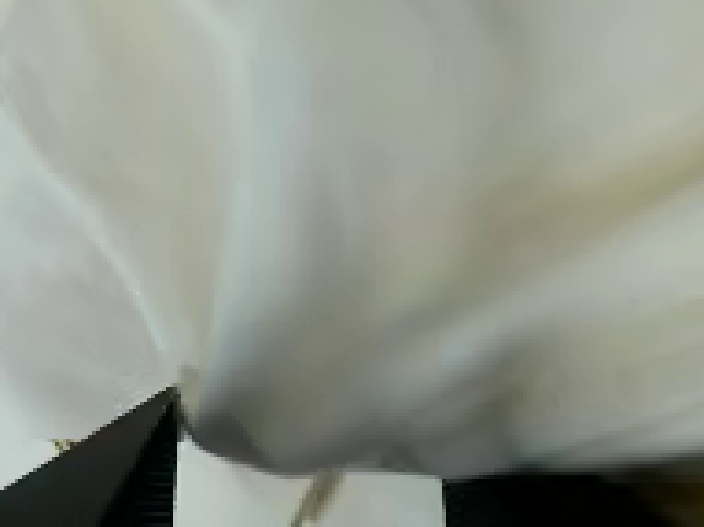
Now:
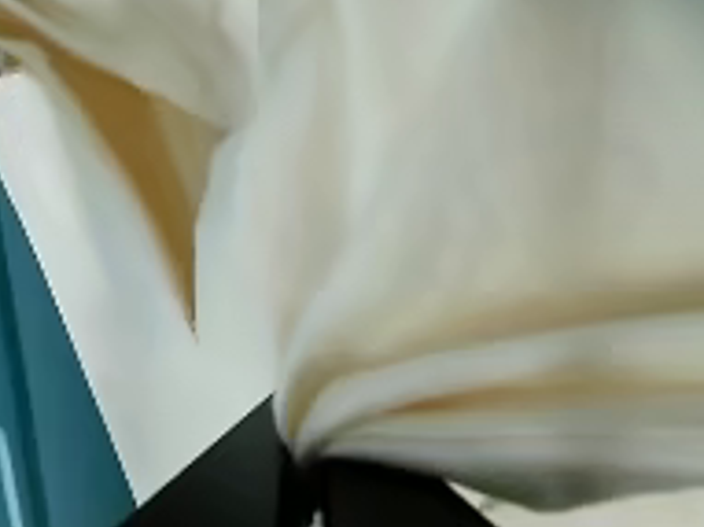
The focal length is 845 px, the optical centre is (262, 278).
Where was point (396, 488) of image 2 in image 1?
on the gripper
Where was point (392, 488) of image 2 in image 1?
on the gripper
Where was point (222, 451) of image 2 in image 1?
on the gripper
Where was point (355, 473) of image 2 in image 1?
on the gripper
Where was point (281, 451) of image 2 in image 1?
on the gripper
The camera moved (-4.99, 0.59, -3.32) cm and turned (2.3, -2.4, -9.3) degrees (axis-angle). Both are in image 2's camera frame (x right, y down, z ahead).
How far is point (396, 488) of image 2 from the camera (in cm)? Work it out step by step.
Match in image 1: it moves with the camera, so can't triangulate
Estimated depth ≈ 11.8 cm
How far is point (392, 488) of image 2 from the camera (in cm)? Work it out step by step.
Match in image 1: it moves with the camera, so can't triangulate
Estimated depth ≈ 11.8 cm
